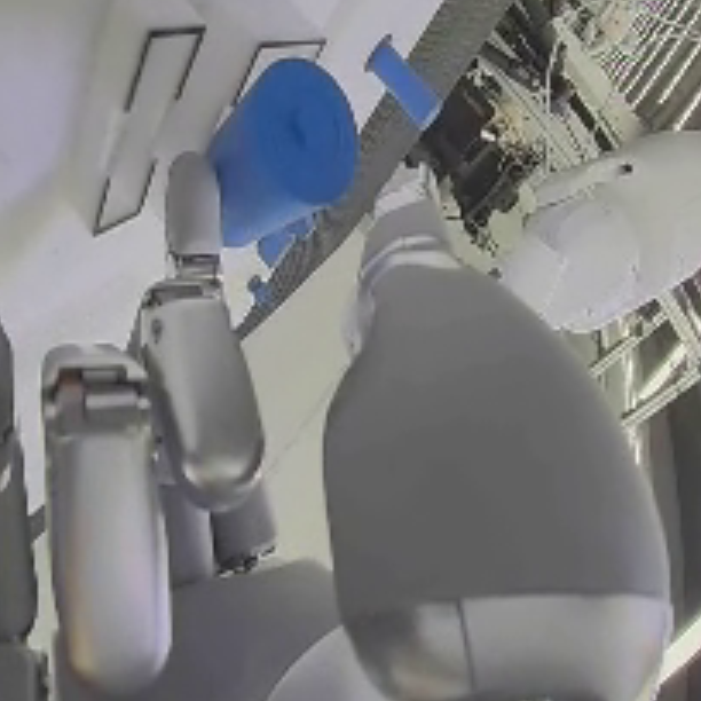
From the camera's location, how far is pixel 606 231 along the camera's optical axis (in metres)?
0.323

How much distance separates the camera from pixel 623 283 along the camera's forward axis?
1.083 ft

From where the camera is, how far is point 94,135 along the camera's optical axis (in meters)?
0.096

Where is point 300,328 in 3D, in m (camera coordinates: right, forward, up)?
(-0.133, 1.234, 0.048)

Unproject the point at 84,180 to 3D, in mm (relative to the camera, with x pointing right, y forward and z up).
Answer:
(-70, 105, 35)

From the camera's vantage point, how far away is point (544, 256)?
1.098 feet

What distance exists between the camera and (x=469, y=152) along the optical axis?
1693mm

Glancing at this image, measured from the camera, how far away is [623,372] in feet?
8.568

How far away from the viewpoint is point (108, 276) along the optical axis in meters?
0.166

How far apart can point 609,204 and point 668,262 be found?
6.5 centimetres

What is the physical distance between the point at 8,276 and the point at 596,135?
82.7cm

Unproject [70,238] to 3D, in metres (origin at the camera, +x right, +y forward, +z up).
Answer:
(-0.088, 0.126, 0.027)

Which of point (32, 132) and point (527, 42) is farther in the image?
point (527, 42)

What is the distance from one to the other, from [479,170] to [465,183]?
0.231 ft

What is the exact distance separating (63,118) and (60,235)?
4.0cm

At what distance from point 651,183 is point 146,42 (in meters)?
0.380

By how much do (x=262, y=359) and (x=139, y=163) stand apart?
1113mm

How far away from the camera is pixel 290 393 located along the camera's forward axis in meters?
1.224

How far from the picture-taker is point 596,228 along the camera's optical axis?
0.325 m
